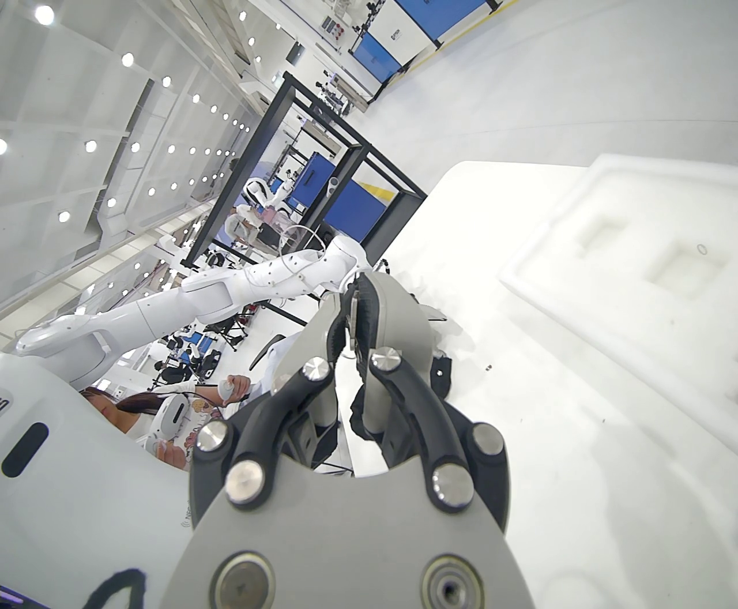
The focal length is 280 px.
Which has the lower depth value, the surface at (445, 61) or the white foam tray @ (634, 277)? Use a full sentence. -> Of the white foam tray @ (634, 277) and the surface at (445, 61), the one nearer the lens is the white foam tray @ (634, 277).
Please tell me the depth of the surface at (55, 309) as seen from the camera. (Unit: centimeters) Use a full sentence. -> The range from the camera to the surface at (55, 309) is 379.5 cm.
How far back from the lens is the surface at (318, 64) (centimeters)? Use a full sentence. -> The surface at (318, 64) lies at roughly 556.1 cm from the camera.
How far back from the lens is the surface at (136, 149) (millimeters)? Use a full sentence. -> Relative to the camera, the surface at (136, 149) sits at a depth of 4384 mm.
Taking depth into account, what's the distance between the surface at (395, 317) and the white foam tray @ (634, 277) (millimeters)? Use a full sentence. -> A string stretched from the surface at (395, 317) to the white foam tray @ (634, 277) would measure 302 mm.
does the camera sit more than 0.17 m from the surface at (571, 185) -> yep
